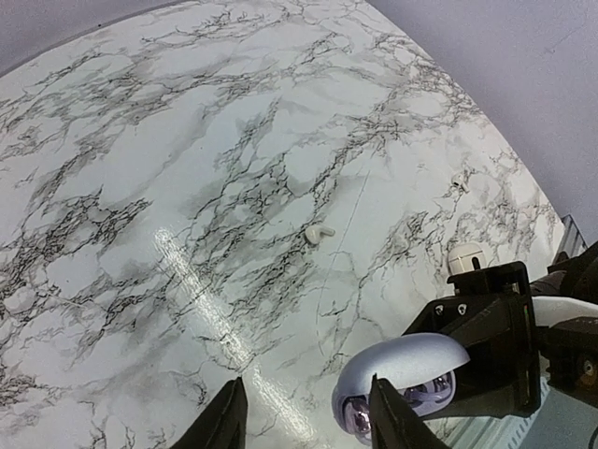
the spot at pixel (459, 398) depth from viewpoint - 5 in.
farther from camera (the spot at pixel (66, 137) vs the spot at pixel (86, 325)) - The spot at pixel (66, 137).
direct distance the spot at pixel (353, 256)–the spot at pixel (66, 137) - 13 in.
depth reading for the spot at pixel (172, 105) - 13 in.
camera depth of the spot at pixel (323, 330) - 11 in.
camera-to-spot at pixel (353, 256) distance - 12 in.
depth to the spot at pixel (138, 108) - 12 in.
